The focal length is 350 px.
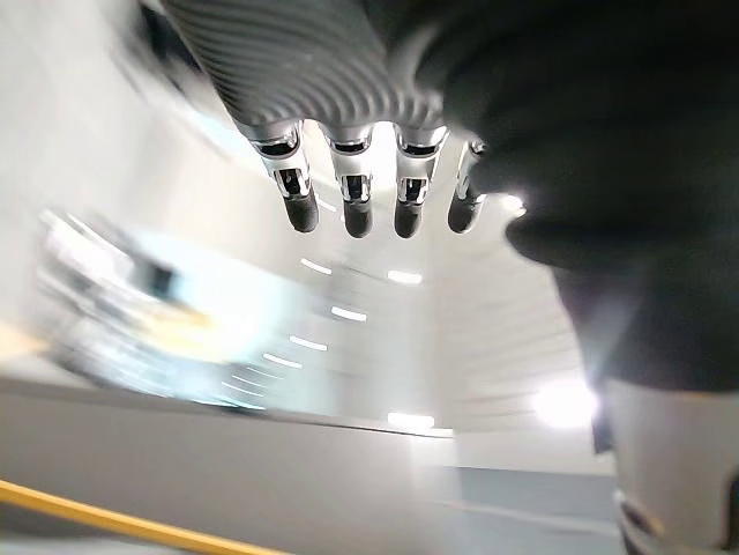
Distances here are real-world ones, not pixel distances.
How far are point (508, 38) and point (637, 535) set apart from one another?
13.0cm

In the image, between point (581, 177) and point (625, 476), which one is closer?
point (581, 177)

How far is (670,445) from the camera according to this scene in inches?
3.22

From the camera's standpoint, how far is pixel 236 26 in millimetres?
66

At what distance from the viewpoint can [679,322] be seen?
0.059 metres

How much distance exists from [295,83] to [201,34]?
0.020 m

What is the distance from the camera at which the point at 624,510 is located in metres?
0.103

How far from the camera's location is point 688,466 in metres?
0.081

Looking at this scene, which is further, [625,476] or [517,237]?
[625,476]

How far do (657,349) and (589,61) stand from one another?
0.164 feet

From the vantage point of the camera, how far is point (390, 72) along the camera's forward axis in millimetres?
68

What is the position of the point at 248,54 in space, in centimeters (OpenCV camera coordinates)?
(-2.7, -4.8, 7.2)

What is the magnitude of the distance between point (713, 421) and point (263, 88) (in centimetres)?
11.5

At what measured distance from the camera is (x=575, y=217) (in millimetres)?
62

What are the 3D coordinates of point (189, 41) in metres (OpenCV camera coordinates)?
(-0.040, -0.052, 0.073)

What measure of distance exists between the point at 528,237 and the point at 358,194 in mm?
85

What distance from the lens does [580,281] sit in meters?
0.068

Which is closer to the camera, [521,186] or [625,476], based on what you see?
[521,186]

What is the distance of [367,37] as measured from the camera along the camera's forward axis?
0.206 feet

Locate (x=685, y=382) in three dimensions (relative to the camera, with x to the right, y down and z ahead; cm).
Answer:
(5.6, 1.8, 6.4)

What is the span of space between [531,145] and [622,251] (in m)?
0.024
